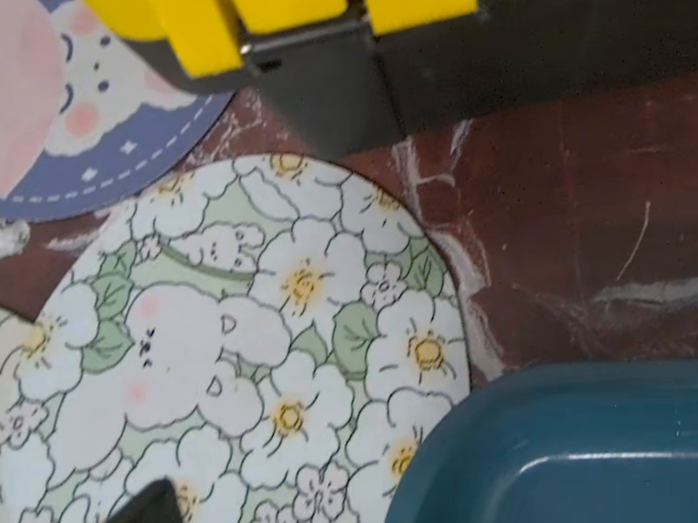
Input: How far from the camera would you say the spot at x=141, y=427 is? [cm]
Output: 27.3 centimetres.
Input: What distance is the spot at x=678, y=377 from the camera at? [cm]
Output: 15.6 centimetres.
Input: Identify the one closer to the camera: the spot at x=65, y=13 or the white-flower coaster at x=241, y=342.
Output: The white-flower coaster at x=241, y=342.
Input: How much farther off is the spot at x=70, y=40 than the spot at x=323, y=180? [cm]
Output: 4.6 centimetres.
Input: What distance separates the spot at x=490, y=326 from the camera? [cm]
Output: 24.6 centimetres.
